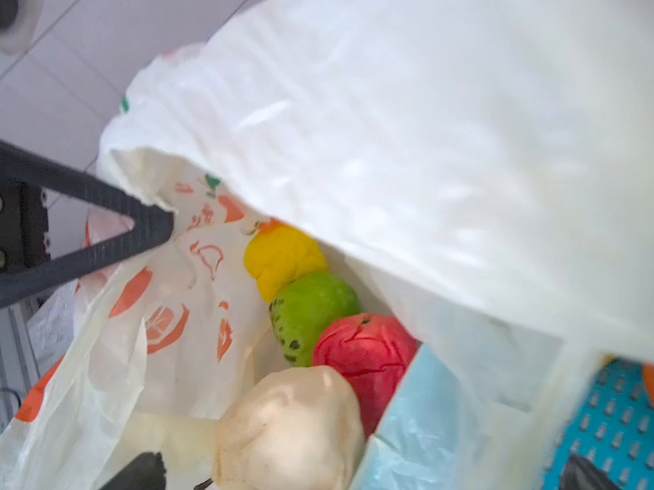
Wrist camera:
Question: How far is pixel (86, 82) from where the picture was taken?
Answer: That's 21.5 in.

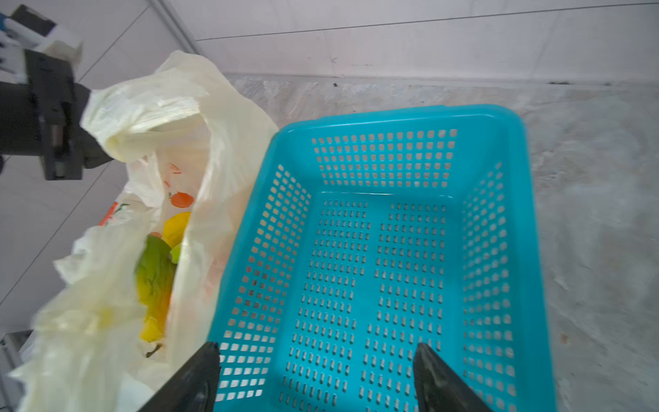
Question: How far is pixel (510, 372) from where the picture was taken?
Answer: That's 6.5 in.

